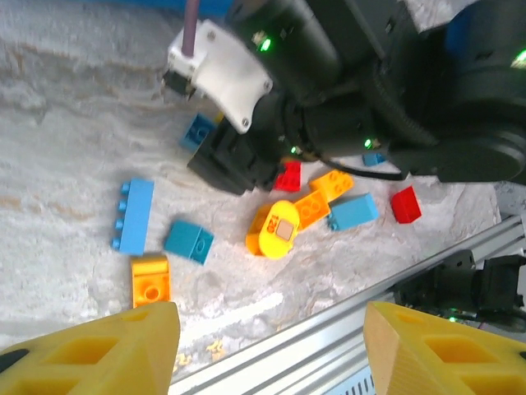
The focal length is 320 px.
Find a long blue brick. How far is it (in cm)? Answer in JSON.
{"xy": [134, 216], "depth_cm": 26.9}
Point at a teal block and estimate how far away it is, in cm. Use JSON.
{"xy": [189, 241], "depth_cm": 29.2}
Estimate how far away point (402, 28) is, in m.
0.16
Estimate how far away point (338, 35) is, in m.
0.15
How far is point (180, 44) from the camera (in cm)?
20.8
